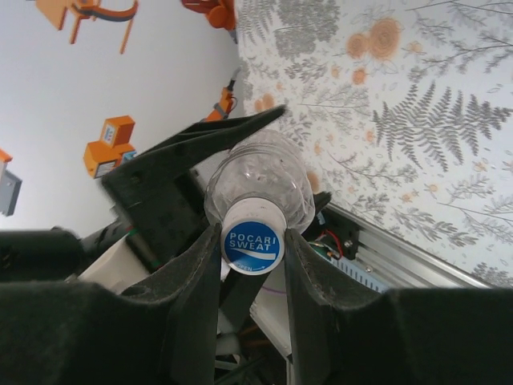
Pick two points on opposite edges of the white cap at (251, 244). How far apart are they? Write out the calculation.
True size: about 3.5 cm
Edge pixels: (250, 274), (255, 198)
Size in pixels = sqrt((255 - 250)^2 + (274 - 198)^2) = 76 px
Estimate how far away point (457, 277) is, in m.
0.382
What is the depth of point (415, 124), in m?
0.372
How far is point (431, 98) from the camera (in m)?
0.346
